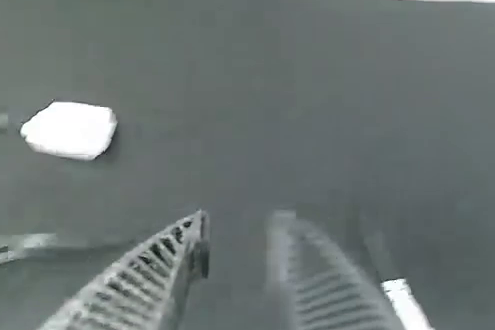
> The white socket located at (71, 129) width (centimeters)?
~4.3cm.
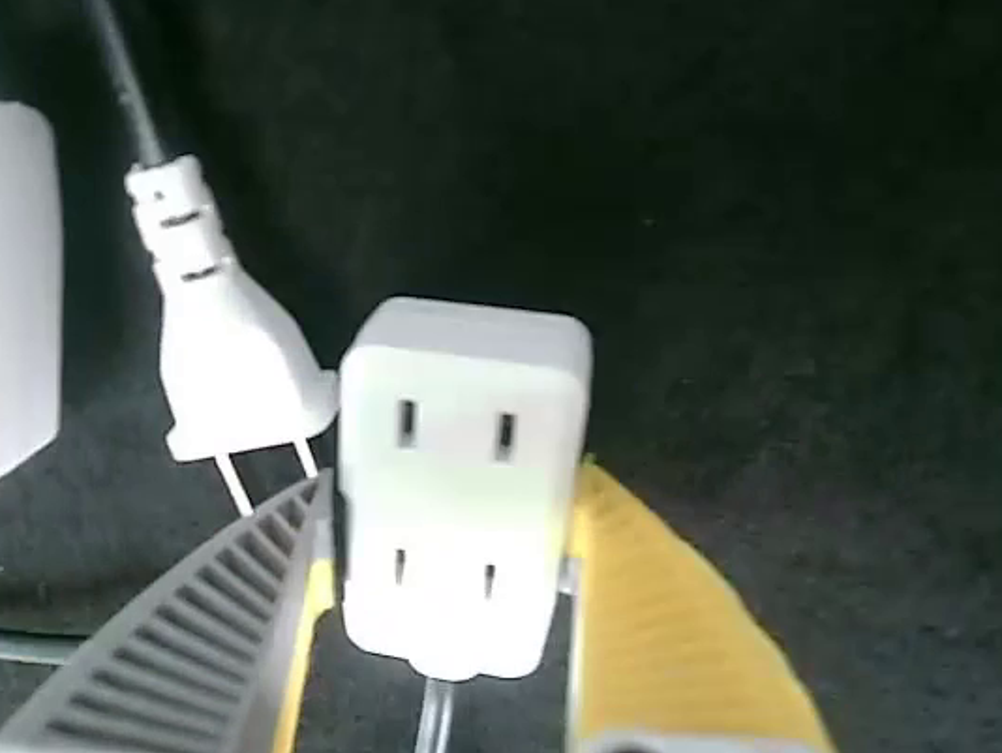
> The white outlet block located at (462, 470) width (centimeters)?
~3.3cm.
